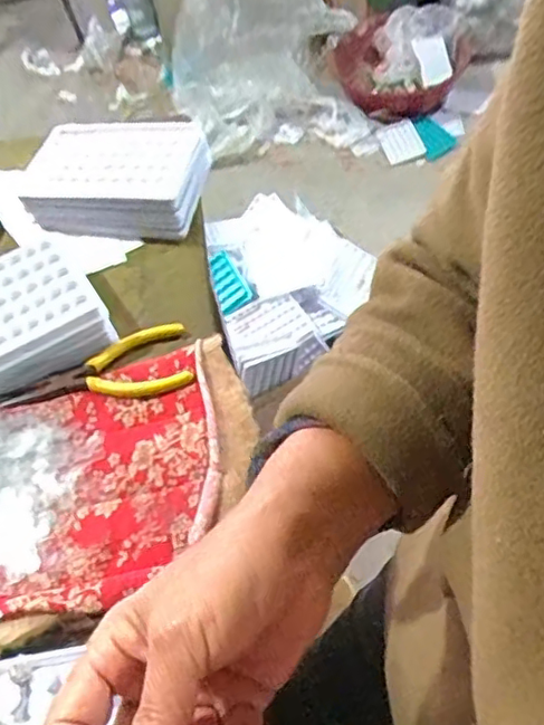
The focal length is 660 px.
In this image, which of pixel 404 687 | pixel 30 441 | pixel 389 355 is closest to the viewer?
pixel 389 355

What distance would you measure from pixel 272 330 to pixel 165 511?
593 mm

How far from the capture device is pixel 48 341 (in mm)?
451

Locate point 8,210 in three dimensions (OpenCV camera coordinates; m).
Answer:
(-0.199, -0.112, 0.548)

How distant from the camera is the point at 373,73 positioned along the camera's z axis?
5.852 ft

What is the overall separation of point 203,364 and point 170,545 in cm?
12.3

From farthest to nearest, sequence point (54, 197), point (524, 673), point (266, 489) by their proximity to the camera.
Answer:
point (54, 197), point (266, 489), point (524, 673)

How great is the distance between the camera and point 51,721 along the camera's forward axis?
0.780ft

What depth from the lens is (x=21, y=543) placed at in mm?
382

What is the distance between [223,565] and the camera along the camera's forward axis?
246 mm

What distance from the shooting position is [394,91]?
5.794 feet

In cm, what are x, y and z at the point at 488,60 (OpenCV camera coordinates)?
(54.9, -74.7, 173.3)

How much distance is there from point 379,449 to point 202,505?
0.421ft

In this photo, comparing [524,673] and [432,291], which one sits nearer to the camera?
[524,673]

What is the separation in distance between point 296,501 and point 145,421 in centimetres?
17.9

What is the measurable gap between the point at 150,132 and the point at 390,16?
4.735ft

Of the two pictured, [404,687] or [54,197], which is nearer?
[404,687]

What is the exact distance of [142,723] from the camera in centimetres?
22.5

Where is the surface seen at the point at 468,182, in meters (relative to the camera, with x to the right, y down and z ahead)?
(0.093, -0.083, 0.317)

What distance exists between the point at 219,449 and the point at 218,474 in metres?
0.017

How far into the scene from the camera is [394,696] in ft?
1.258

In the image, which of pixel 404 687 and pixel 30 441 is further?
pixel 30 441

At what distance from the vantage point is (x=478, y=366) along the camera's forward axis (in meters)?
0.220
